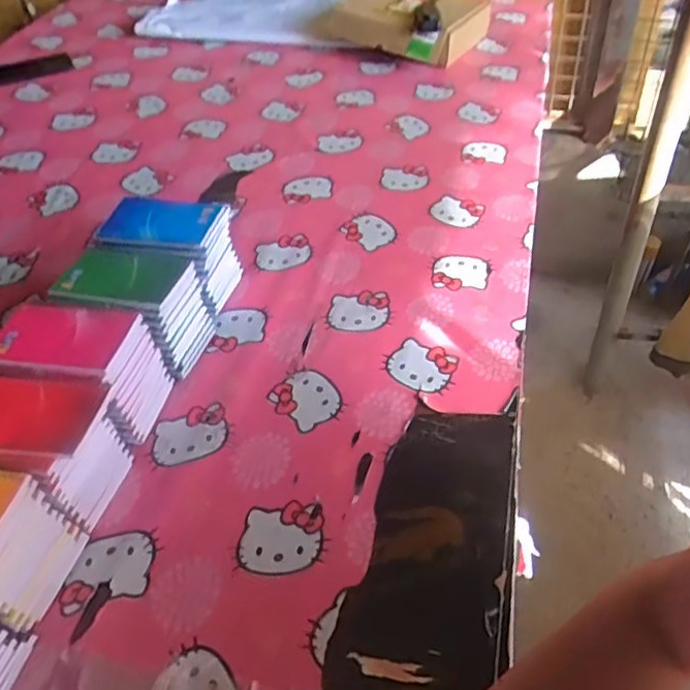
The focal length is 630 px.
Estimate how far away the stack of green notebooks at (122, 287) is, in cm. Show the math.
Edge pixels: (80, 255), (211, 339)
Real size: about 18.0 cm
Size in the image = sqrt((211 - 80)^2 + (339 - 255)^2) = 156 px
Depth = focal length * real size / size in the image = 630 * 18.0 / 156 = 72.7 cm
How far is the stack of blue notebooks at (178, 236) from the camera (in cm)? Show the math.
Edge pixels: (119, 202), (241, 276)
Real size: about 18.0 cm
Size in the image = sqrt((241 - 119)^2 + (276 - 202)^2) = 143 px
Depth = focal length * real size / size in the image = 630 * 18.0 / 143 = 79.3 cm
